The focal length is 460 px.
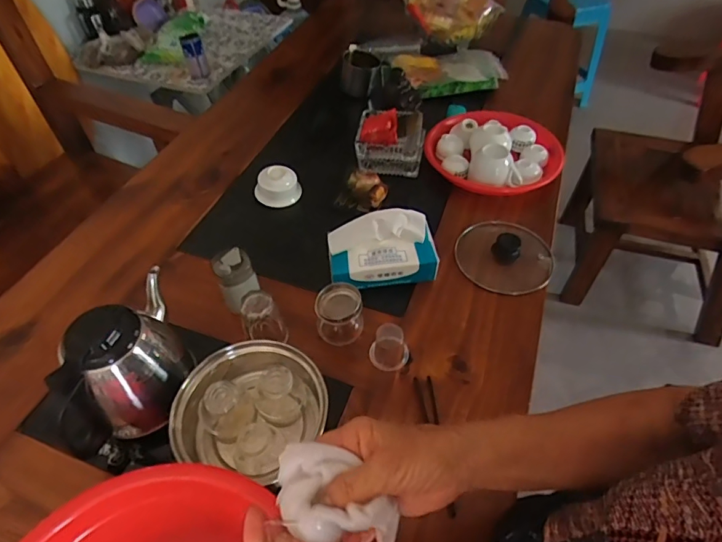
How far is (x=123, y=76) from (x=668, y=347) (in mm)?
1936

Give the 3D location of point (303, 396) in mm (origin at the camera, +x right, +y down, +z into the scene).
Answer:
(-70, 154, 557)

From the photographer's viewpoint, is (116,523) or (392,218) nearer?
(116,523)

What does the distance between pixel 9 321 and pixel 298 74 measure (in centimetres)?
89.3

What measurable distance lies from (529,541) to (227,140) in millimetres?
905

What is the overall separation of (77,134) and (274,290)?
1.072 meters

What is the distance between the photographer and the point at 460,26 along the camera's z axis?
102.8cm

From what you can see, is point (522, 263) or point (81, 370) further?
point (522, 263)

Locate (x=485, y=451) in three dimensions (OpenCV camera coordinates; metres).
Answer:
(0.088, 0.127, 0.322)

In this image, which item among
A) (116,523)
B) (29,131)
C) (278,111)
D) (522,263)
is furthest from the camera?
(29,131)

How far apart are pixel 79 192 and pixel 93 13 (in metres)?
0.605

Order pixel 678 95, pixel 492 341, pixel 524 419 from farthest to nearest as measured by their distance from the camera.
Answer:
pixel 678 95, pixel 492 341, pixel 524 419

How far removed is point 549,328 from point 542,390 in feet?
0.677

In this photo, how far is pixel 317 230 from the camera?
76.2 centimetres

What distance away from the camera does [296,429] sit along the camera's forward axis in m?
0.529

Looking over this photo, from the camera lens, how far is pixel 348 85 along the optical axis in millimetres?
1050

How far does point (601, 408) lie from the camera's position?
342mm

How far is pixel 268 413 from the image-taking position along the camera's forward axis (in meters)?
0.524

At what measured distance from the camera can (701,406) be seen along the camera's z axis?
298 millimetres

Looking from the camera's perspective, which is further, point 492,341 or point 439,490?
point 492,341

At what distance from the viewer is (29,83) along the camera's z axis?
1.271m

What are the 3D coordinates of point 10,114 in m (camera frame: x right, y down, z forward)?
(-1.092, -0.486, 1.416)

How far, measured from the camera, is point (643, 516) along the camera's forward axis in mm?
246
